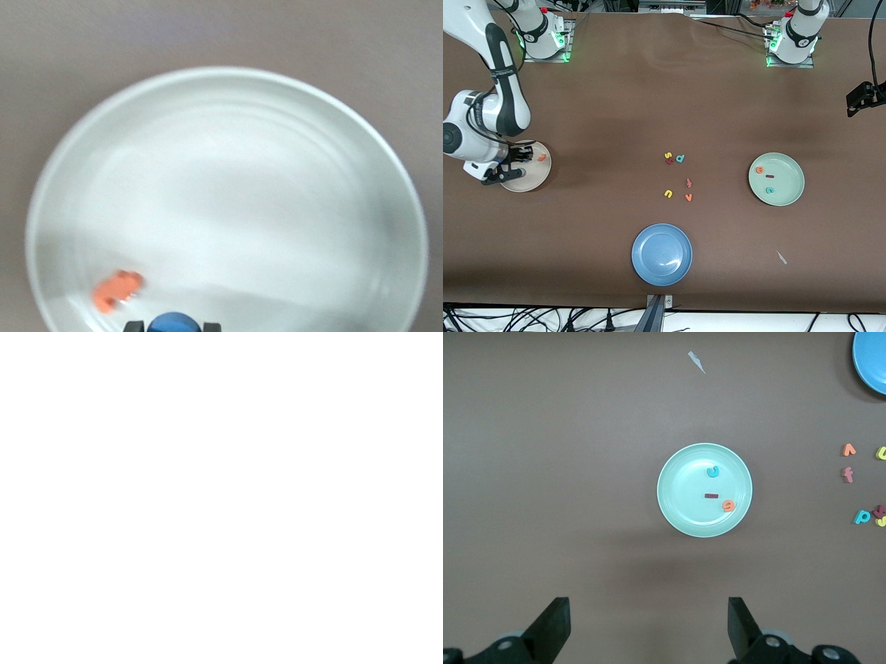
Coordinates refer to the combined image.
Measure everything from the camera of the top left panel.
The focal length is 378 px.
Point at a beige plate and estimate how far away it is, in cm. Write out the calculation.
Location: (276, 149)
Endpoints: (32, 198), (427, 251)
Apparent span = sqrt((427 - 32)**2 + (251 - 198)**2) = 399 px
Physical span ~ 19.3 cm
Distance from the camera = focal length * physical span / apparent span = 378 * 19.3 / 399 = 18.3 cm
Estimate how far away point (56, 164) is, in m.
0.18
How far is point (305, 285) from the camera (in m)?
0.21
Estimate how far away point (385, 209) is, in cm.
18.3
